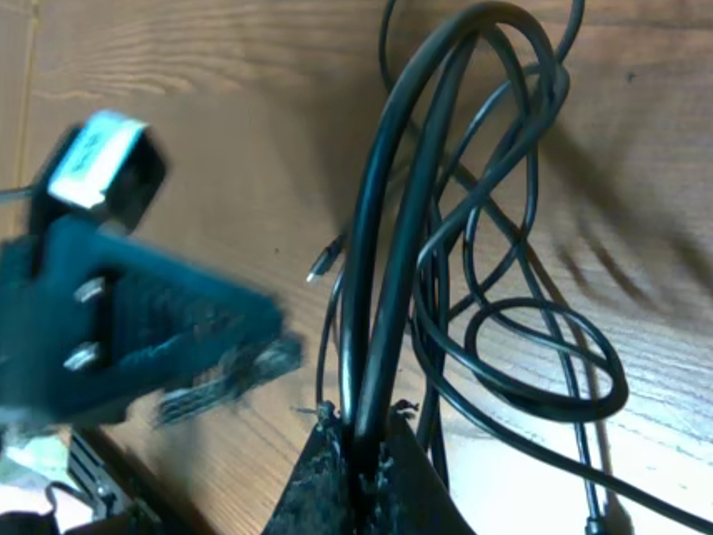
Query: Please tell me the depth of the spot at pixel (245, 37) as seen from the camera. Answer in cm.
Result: 44.1
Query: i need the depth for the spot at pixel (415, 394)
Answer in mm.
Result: 318
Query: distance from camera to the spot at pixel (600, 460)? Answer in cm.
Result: 24.7
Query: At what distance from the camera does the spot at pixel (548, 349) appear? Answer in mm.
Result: 265
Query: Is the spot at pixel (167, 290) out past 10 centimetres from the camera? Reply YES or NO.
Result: YES
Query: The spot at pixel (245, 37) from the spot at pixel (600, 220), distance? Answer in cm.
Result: 32.5
